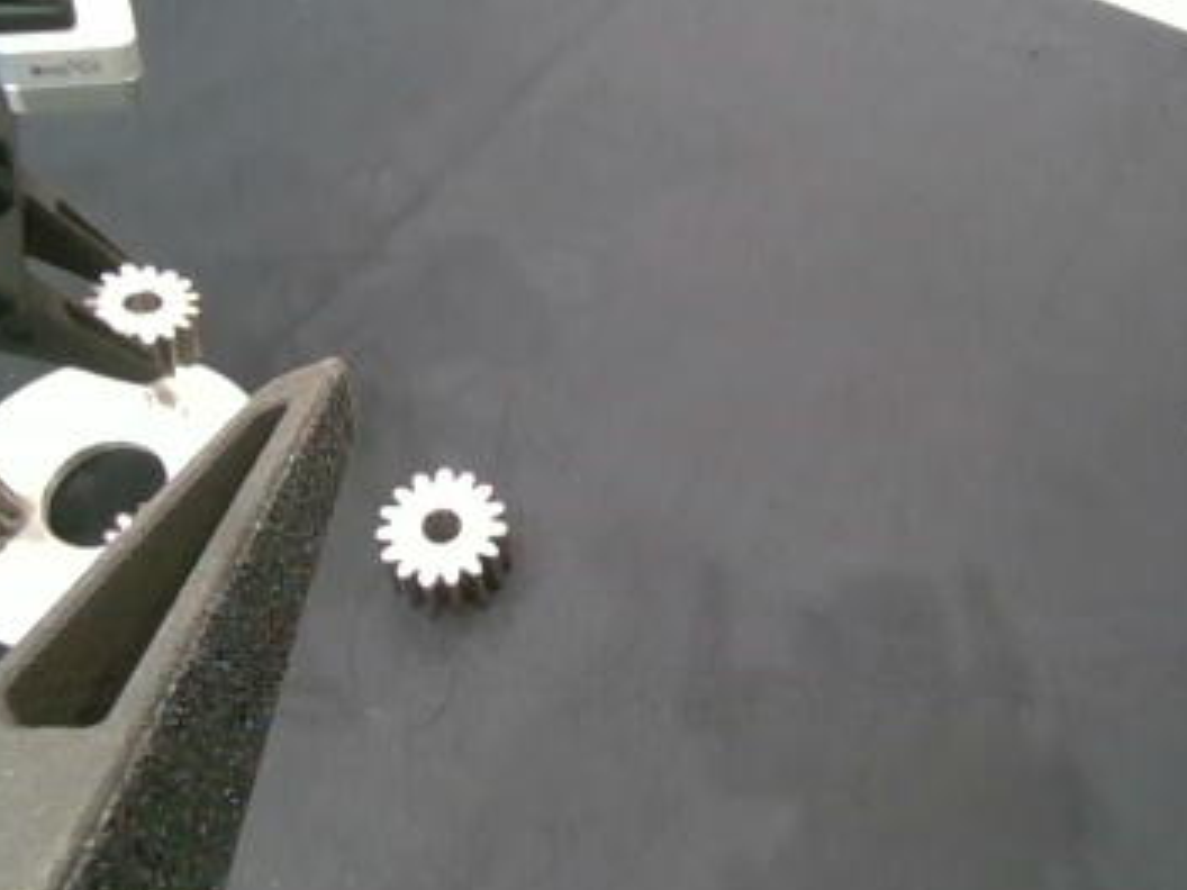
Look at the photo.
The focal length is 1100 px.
How wide must the gripper open to fit around the smaller gear at (446, 537)? Reply in plain English.
I'd say 4.9 centimetres.
Depth to the smaller gear at (446, 537), please. Reply in plain English.
Its depth is about 44.6 centimetres.
